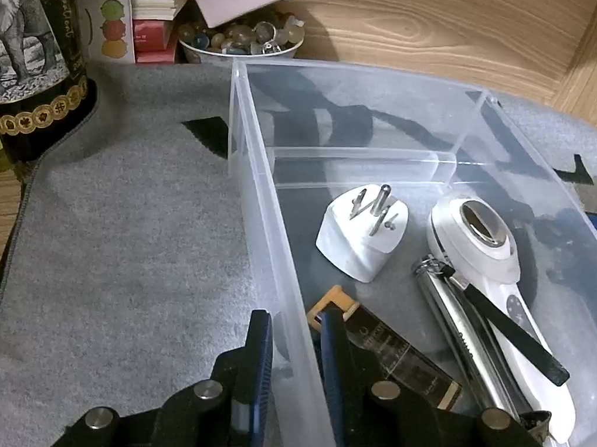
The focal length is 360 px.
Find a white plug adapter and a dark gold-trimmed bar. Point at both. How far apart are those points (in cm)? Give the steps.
White plug adapter: at (360, 236), depth ~ 15.7 cm
Dark gold-trimmed bar: at (393, 356), depth ~ 14.1 cm
Offset across the image ~ 5.2 cm
Depth offset = 15.7 - 14.1 = 1.6 cm
Total distance = sqrt(offset across the image**2 + depth offset**2) = sqrt(5.2**2 + 1.6**2) = 5.4 cm
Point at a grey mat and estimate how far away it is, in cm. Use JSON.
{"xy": [123, 249], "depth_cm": 16.7}
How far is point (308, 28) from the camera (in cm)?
32.6
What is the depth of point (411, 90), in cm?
18.4
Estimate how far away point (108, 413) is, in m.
0.063
